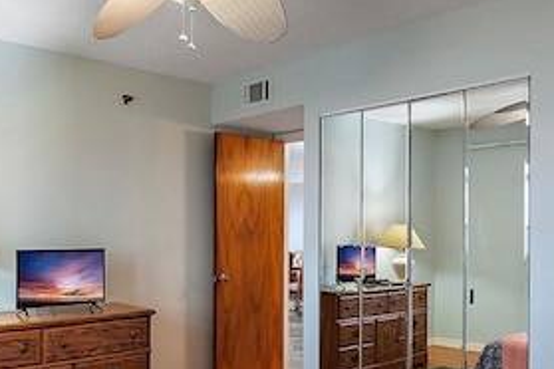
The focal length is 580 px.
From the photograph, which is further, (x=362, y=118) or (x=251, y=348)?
(x=251, y=348)

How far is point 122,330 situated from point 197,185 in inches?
61.3

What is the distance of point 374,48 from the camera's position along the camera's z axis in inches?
153

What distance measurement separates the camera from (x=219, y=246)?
4641 mm

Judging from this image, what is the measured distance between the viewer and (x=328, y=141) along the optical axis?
4162 mm

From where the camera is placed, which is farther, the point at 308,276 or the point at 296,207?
the point at 296,207

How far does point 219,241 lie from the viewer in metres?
4.65

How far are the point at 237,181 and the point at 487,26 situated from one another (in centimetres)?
216

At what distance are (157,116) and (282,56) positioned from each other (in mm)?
1039

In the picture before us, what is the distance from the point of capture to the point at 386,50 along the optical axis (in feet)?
12.6

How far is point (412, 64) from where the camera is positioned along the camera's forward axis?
3.71 meters

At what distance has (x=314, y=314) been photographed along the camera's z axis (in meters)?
4.05

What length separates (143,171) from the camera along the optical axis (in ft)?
14.2

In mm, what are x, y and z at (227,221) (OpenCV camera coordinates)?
(-426, 308, 4716)

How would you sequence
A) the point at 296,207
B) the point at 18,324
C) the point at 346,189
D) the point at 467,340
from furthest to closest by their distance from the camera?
the point at 296,207
the point at 346,189
the point at 467,340
the point at 18,324

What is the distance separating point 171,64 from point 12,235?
5.49 feet

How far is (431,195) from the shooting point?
3.75 m

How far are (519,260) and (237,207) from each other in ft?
7.21

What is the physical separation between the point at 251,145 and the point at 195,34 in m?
1.45

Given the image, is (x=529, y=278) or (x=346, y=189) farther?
(x=346, y=189)

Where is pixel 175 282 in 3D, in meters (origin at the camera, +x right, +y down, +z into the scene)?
(-0.81, 0.78, 4.48)

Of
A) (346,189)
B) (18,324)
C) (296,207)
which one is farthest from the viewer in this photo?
(296,207)

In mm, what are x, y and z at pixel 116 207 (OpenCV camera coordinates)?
(-1191, 171, 4124)
